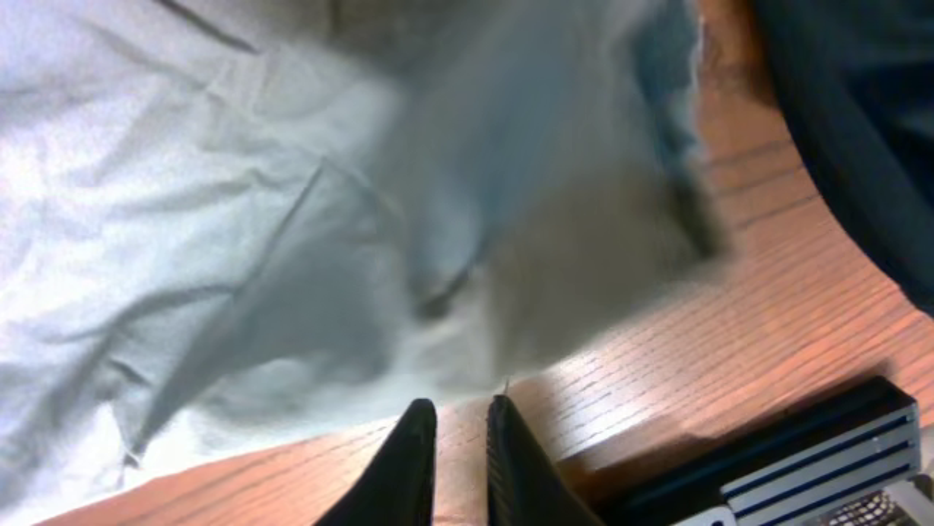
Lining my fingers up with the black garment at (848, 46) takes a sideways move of 12.8 cm right.
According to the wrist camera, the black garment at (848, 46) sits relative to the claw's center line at 7.1 cm up.
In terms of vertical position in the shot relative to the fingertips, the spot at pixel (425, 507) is further down.
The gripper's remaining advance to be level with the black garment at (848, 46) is 10.2 cm.
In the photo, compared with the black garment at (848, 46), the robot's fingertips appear lower.
